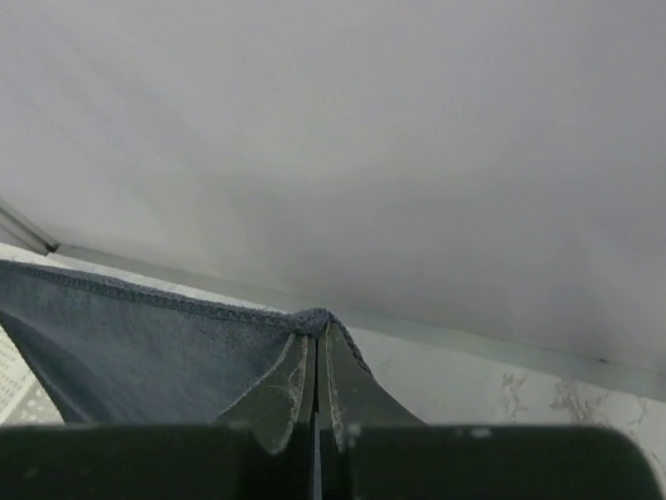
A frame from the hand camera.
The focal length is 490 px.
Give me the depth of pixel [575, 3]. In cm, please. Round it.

It's roughly 17 centimeters from the lens.

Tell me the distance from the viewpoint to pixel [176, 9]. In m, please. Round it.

Pixel [176, 9] sits about 0.25 meters away.

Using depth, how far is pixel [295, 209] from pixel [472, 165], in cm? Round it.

It's about 15 centimeters.

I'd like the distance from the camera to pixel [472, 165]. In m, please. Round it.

It's 0.25 meters away.

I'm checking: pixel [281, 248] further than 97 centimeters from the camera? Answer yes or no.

no

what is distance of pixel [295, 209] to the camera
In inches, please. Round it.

Around 14 inches.

